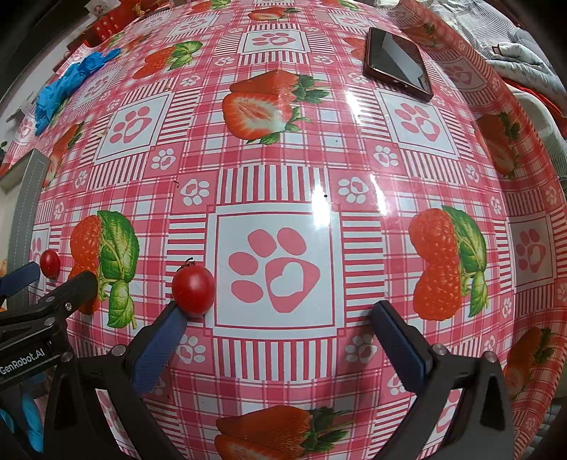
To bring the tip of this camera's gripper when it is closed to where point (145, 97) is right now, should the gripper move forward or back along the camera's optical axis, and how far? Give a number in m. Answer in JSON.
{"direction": "forward", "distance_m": 0.020}

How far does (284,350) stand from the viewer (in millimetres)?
106

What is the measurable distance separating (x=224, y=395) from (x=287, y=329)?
5.6 cm

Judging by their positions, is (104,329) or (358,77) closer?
(104,329)

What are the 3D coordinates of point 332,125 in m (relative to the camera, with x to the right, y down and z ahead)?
(0.038, -0.083, 0.137)

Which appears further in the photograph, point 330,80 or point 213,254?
point 330,80

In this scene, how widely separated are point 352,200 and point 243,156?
0.239 ft

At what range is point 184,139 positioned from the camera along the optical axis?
135mm

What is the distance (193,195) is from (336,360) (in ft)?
0.422

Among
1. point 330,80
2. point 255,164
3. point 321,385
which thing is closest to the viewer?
point 321,385

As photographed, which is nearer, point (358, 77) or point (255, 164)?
point (255, 164)

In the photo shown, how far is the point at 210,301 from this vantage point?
0.101 meters

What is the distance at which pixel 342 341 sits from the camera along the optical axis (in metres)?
0.107

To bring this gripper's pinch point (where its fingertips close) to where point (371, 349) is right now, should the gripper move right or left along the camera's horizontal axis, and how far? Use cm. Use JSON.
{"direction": "right", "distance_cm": 5.2}

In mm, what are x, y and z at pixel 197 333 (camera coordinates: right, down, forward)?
(-45, 51, 109)

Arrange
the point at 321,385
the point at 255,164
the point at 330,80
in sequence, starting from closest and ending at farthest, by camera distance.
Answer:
the point at 321,385
the point at 255,164
the point at 330,80

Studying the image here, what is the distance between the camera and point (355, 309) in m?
0.111

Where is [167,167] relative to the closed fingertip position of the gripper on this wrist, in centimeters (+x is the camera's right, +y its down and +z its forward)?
(-7.7, -8.8, 0.1)

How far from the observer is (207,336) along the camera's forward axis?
0.355 ft

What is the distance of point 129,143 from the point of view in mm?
137

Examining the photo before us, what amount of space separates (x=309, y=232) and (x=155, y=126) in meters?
0.149

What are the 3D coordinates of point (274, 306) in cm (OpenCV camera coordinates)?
(-0.2, 3.4, 11.1)

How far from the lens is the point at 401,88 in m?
0.150

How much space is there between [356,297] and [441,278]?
6.5 centimetres

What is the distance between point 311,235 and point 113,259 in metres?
0.131

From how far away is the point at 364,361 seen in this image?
0.105 m

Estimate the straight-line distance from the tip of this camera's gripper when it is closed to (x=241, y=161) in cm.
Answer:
9.1
